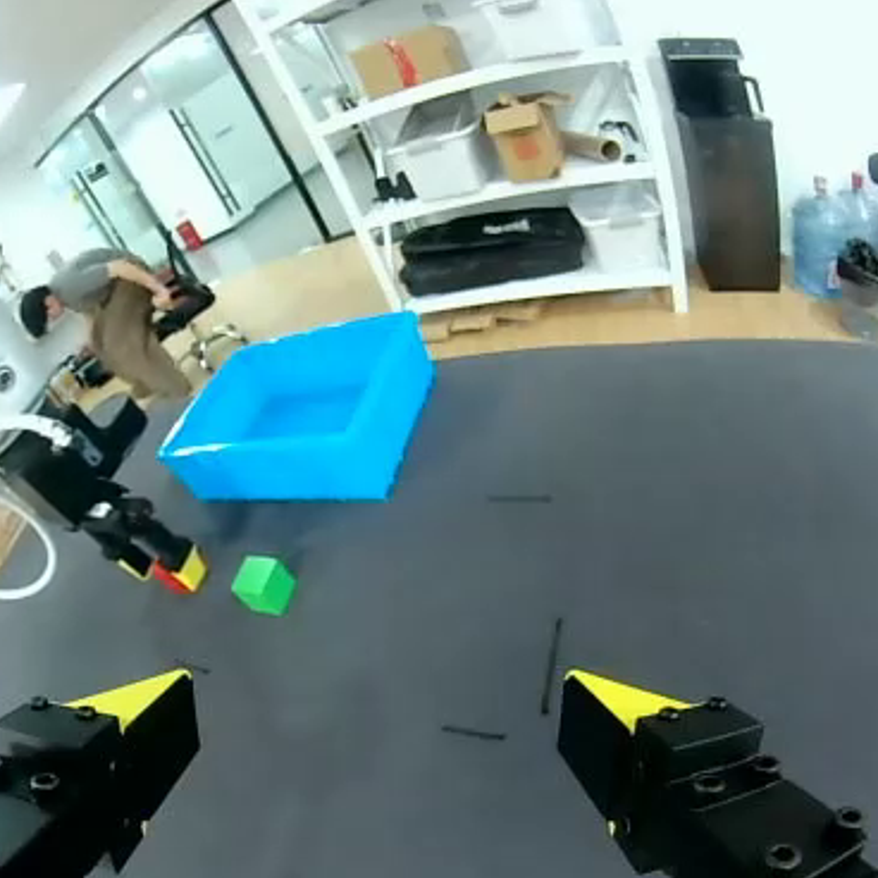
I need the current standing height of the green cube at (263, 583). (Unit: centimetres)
2.8cm
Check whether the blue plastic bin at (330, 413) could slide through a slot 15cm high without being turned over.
Yes
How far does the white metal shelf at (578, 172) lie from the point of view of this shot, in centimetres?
124.4cm
